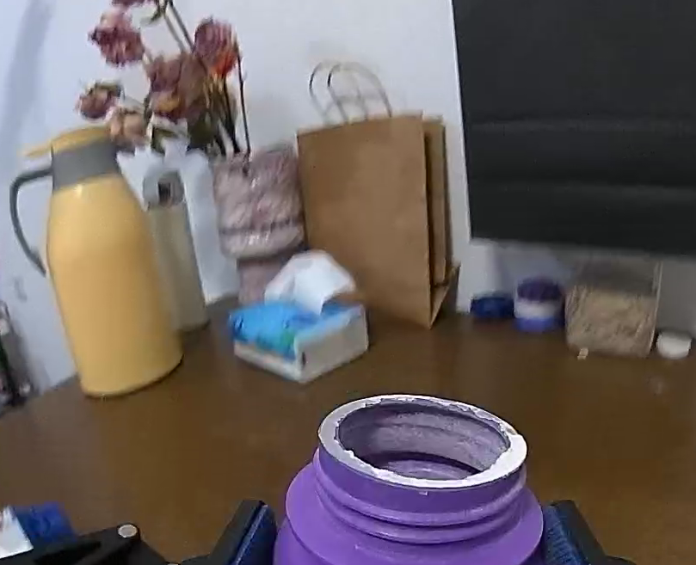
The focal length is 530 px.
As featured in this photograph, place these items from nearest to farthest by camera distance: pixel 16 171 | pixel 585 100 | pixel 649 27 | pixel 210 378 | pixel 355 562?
pixel 355 562
pixel 649 27
pixel 585 100
pixel 210 378
pixel 16 171

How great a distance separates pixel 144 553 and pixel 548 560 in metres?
0.135

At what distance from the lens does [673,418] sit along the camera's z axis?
38.0 cm

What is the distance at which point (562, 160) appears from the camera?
18.03 inches

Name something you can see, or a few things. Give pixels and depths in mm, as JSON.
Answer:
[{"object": "yellow thermos jug", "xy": [105, 266], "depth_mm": 548}, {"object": "brown paper bag", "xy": [378, 214], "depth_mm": 660}, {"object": "tissue box", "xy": [305, 340], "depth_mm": 534}, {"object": "black paper bag", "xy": [582, 95], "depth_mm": 429}]

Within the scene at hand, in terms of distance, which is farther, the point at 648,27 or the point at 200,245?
the point at 200,245

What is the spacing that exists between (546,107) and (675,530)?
1.236 feet

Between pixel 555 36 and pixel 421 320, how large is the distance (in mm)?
371

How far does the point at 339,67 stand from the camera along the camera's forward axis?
0.697 meters

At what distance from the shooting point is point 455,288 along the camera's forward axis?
70.1 cm

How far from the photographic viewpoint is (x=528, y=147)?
1.562 feet

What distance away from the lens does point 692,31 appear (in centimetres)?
34.6

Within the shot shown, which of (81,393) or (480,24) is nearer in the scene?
(480,24)

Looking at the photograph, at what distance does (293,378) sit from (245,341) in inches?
3.27

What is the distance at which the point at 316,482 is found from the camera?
0.325ft

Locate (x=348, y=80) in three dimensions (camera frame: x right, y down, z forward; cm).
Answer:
(-0.5, -28.0, 69.5)

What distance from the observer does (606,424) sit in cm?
39.1

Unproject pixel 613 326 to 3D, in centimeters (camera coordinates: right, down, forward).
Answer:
(27.5, 3.9, 49.8)
